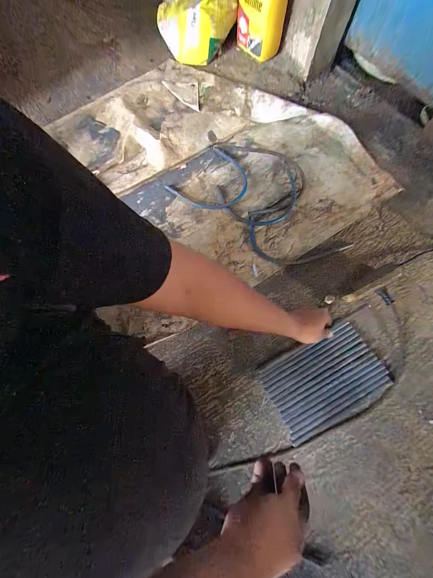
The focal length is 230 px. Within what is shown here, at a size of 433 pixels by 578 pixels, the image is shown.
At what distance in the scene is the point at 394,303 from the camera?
1.991 feet

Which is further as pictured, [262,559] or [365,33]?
[365,33]

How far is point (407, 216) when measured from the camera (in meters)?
0.696

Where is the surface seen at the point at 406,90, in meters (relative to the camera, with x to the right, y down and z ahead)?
(0.674, -0.702, 0.815)

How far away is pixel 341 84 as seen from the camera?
886 millimetres

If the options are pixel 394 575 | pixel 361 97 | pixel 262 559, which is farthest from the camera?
pixel 361 97

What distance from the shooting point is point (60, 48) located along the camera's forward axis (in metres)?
0.930

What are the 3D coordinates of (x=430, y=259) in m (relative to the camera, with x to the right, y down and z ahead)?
(0.604, -0.081, 0.649)

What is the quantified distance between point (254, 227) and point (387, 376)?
512 mm

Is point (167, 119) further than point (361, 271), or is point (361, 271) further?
point (167, 119)

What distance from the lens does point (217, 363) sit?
0.583 meters

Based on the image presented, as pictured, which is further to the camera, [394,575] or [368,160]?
[368,160]

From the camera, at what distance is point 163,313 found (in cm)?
60.9

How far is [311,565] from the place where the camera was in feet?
1.465

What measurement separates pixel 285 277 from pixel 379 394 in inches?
13.98

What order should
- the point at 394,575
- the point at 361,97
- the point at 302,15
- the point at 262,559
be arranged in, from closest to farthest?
the point at 262,559
the point at 394,575
the point at 302,15
the point at 361,97

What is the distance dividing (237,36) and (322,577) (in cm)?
149.9

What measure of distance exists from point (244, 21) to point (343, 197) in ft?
2.294

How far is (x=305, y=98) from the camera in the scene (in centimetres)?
83.4

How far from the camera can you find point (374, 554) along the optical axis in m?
0.456

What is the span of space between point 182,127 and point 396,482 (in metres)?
1.135

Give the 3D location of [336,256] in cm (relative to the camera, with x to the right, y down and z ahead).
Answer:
(34.3, -9.1, 65.9)

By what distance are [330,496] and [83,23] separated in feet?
5.822
